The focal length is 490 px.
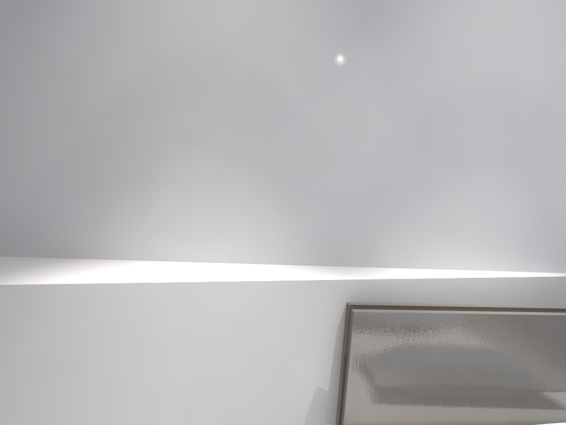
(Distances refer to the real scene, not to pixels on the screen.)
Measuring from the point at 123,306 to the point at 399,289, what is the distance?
0.89 metres

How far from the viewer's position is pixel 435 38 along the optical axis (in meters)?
1.62

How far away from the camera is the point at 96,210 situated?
1.58m

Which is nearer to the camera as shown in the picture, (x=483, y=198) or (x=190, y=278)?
(x=190, y=278)

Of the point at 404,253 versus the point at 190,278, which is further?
the point at 404,253

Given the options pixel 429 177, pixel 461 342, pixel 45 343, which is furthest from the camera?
pixel 429 177

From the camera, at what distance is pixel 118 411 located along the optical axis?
1.50m

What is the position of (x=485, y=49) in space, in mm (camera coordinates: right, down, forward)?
(681, -547, 1648)

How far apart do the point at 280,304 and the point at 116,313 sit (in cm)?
50

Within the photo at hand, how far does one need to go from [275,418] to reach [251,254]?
553mm

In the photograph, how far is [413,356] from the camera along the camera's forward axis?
1.59 m

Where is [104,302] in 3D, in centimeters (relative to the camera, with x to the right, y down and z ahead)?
(-52, 26, 142)

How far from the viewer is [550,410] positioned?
1694mm

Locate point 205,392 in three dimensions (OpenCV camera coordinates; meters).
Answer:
(-0.24, 0.57, 1.56)

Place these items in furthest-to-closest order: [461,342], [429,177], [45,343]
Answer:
[429,177] → [461,342] → [45,343]

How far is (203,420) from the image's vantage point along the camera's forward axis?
157 cm

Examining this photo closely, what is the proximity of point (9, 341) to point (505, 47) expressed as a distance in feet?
5.90

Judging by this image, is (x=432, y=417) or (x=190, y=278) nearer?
(x=190, y=278)

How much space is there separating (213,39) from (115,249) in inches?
29.4

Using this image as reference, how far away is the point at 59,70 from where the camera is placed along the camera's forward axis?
148 cm

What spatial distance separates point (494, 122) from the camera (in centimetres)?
170

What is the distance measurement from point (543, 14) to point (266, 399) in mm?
1584

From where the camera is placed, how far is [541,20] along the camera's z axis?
5.42ft
